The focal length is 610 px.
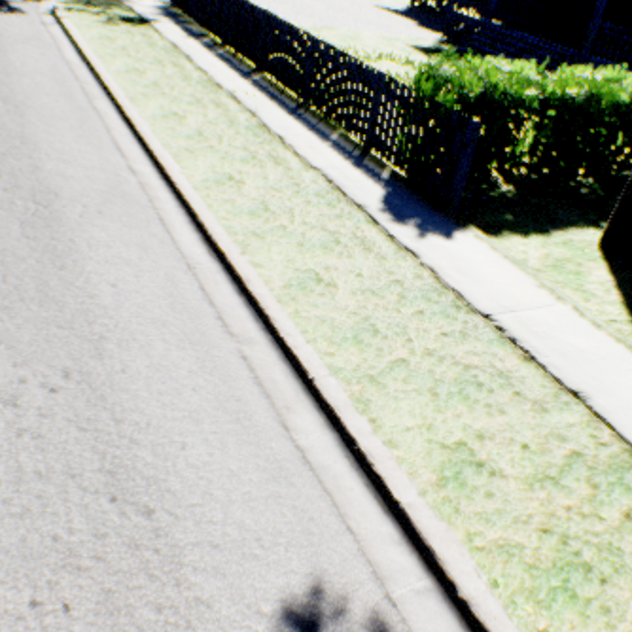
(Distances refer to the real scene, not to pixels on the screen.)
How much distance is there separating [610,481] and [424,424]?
1.42 meters

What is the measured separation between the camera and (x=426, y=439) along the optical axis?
438cm

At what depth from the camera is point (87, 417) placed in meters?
4.36

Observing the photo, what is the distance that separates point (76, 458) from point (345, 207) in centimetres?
490

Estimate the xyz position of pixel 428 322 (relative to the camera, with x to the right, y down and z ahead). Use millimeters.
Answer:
(1110, 70, 5770)

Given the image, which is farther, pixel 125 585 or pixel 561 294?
pixel 561 294

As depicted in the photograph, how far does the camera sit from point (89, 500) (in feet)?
12.4

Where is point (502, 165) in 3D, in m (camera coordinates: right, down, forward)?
(2.86, -2.27, 9.01)

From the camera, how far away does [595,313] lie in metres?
6.61

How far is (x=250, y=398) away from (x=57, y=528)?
5.27ft

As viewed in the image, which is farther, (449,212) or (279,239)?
(449,212)

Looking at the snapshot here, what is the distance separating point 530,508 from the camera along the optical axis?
3927 millimetres

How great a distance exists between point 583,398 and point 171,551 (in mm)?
3566

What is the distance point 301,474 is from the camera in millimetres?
4132

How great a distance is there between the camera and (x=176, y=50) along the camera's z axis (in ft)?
46.5

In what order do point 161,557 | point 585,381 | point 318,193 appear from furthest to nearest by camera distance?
point 318,193 → point 585,381 → point 161,557

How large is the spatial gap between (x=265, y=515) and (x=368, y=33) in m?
21.9

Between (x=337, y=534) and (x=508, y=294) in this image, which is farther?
(x=508, y=294)

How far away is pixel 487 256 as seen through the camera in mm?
7256

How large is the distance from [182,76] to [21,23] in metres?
4.80

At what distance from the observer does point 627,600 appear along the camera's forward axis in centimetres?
339

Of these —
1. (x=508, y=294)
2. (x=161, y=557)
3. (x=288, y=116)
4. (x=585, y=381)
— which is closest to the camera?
(x=161, y=557)

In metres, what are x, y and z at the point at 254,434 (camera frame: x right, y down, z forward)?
(-0.42, 0.86, 4.40)
